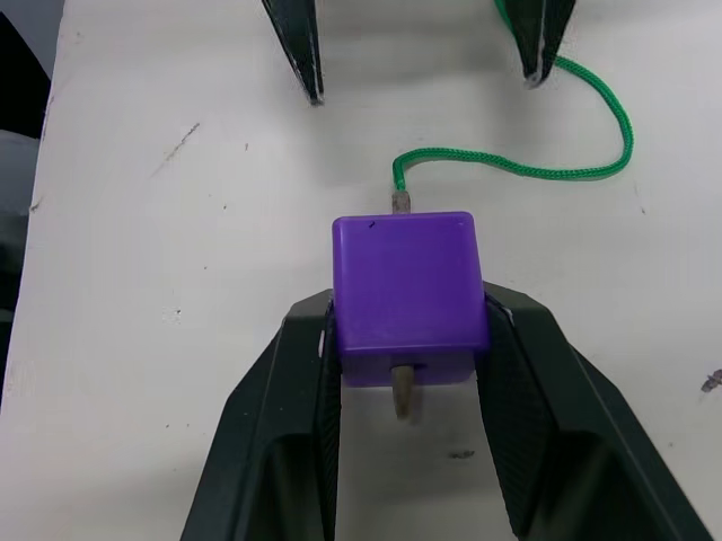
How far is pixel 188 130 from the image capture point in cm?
13.5

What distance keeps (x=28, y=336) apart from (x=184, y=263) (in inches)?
1.63

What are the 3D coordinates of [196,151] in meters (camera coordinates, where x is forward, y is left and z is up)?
(0.132, 0.049, 0.035)

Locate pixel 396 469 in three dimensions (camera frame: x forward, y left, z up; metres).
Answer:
(0.090, -0.007, -0.041)

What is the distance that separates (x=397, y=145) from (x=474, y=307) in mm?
64

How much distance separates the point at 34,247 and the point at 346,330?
9.7cm

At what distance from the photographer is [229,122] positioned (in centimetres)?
13.5

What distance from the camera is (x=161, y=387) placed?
104 millimetres

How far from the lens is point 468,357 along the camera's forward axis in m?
0.082

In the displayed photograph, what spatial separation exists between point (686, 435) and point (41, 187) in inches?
7.05

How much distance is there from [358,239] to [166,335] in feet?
0.186

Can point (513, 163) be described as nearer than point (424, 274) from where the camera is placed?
No

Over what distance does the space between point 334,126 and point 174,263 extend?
0.060 meters

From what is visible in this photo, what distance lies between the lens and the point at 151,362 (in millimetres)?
106

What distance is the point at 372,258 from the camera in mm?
84

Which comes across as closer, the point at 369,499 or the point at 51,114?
the point at 369,499

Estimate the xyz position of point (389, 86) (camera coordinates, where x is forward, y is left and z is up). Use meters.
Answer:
(0.136, -0.009, 0.056)

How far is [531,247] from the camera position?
115 mm

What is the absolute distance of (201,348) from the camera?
0.107 m

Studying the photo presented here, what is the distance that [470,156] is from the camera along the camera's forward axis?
0.125 m
